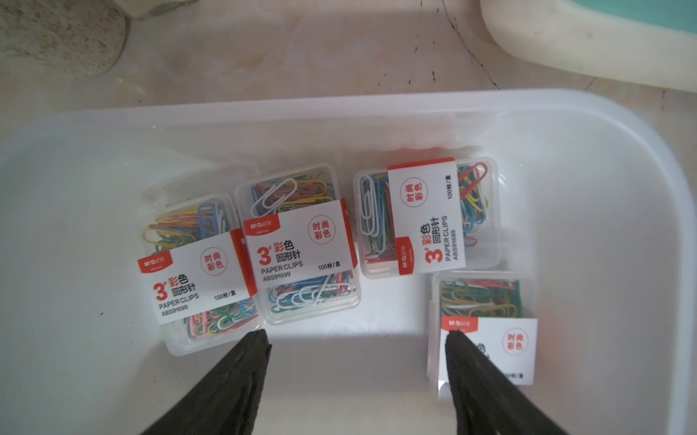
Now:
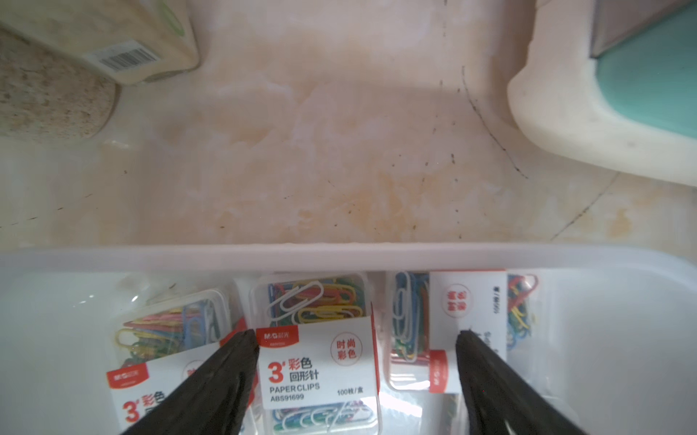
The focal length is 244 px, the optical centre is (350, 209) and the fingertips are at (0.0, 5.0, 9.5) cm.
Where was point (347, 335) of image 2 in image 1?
[321, 217]
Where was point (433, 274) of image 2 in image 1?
[391, 172]
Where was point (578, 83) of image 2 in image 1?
out of view
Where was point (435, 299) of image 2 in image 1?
[395, 194]
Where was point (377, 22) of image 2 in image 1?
out of view
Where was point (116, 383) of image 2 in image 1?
[146, 268]
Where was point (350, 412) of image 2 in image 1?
[332, 288]
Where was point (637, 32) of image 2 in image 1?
out of view
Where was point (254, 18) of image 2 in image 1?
out of view
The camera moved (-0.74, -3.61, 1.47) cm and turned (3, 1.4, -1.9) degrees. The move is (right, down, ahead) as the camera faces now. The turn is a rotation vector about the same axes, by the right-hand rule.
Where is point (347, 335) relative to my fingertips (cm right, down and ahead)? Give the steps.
Same point in image 1: (321, 217)
Lens distortion: small
Corrected for the turn = (321, 217) rotated by (-3, -1.4, 1.9) degrees = (314, 229)
Disparity in y = 229 - 335 = -106 px
Pixels from centre = 229 - 209 = 20 px
Depth = (focal length × move down - pixels from centre × move ahead) / disparity = (244 × (-3.61) - 20 × 1.47) / (-106) = (-880.84 - 29.4) / (-106) = -910.24 / (-106) = 8.6 cm
Right of the camera ≈ -0.1 cm
Down from the camera ≈ 4.2 cm
Offset = (right, down, depth) - fingertips = (-0.1, 4.2, 8.6) - (0.0, 5.0, 9.5) = (-0.1, -0.8, -0.9) cm
Between the fingers? maybe
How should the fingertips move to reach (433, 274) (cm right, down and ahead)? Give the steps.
Same point in image 1: (391, 172)
Lens distortion: small
Corrected for the turn = (391, 172) rotated by (-3, -1.4, 1.9) degrees = (386, 186)
Disparity in y = 186 - 274 = -88 px
Pixels from centre = 186 - 209 = -23 px
Depth = (focal length × move down - pixels from centre × move ahead) / disparity = (244 × (-3.61) - (-23) × 1.47) / (-88) = (-880.84 - (-33.81)) / (-88) = -847.03 / (-88) = 9.6 cm
Right of the camera ≈ 3.3 cm
Down from the camera ≈ 2.4 cm
Offset = (right, down, depth) - fingertips = (3.3, 2.4, 9.6) - (0.0, 5.0, 9.5) = (3.3, -2.6, 0.1) cm
Between the fingers? no
